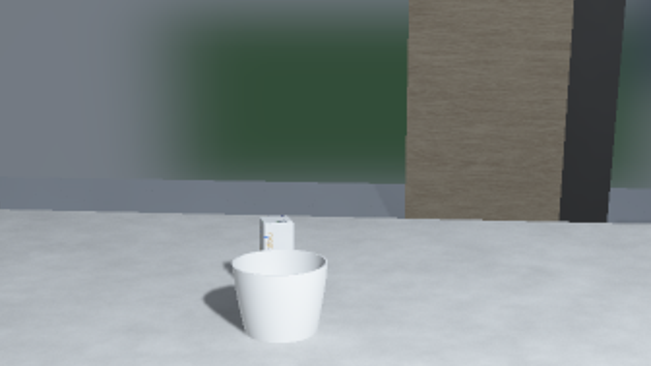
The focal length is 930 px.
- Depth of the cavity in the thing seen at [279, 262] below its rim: 64 mm
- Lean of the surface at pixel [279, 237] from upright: 0 deg
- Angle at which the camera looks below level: 11 deg
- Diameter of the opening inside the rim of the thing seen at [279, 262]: 87 mm
